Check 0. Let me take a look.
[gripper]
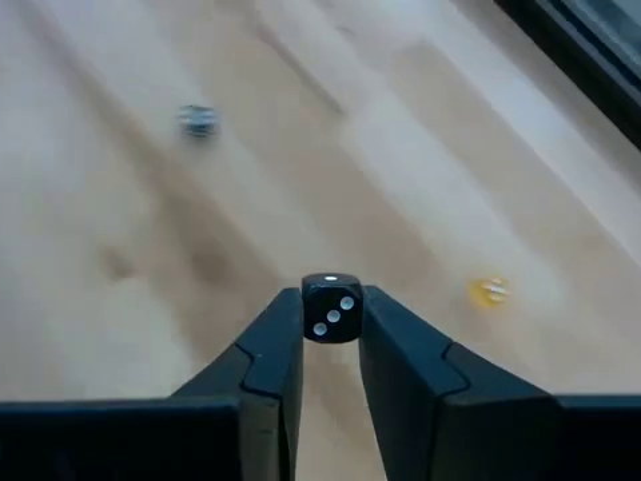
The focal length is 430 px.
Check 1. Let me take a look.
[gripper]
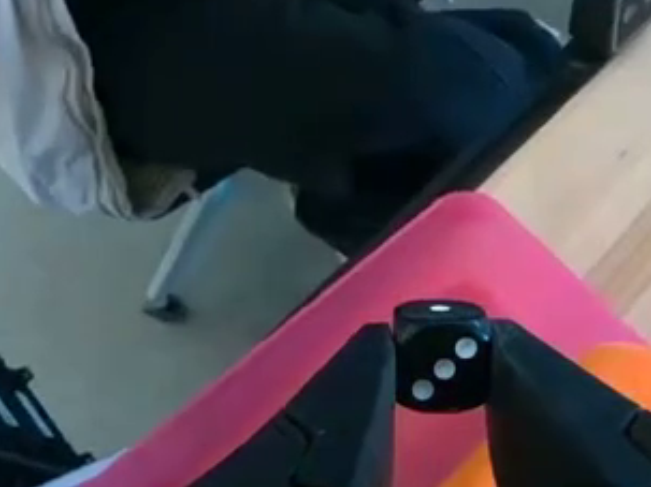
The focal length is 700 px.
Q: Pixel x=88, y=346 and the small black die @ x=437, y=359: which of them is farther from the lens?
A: Pixel x=88, y=346.
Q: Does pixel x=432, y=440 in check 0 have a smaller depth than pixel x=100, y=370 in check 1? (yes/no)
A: Yes.
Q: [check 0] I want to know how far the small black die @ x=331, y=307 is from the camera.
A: 10.4 cm.
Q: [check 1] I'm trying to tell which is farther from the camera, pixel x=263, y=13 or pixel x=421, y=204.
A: Pixel x=263, y=13.
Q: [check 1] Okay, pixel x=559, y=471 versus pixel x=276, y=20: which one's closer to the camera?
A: Pixel x=559, y=471.
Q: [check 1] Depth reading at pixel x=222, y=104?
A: 73.5 cm.
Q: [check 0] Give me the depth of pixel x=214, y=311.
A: 21.8 cm.
